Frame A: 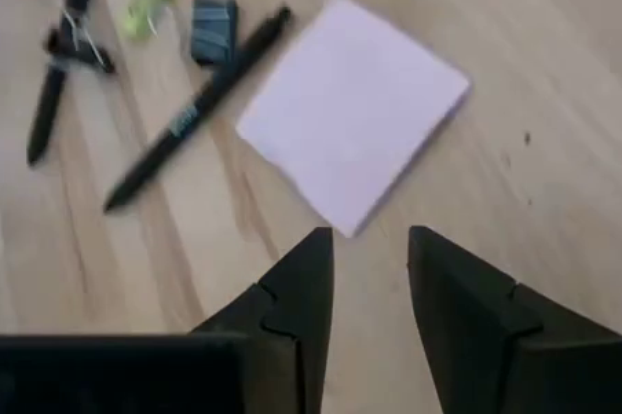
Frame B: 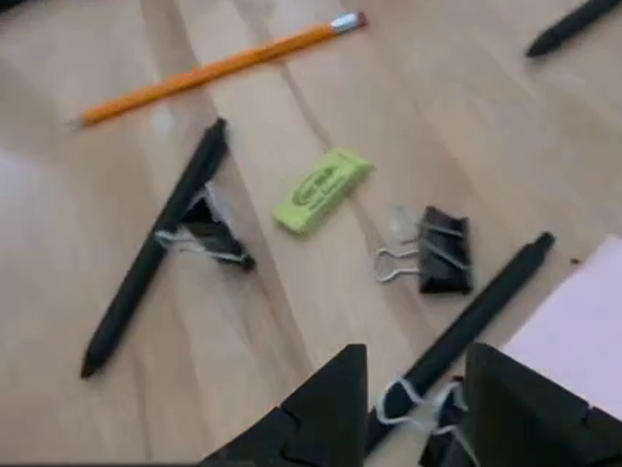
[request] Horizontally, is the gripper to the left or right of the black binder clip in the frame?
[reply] left
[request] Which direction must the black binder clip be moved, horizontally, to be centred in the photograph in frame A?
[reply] right
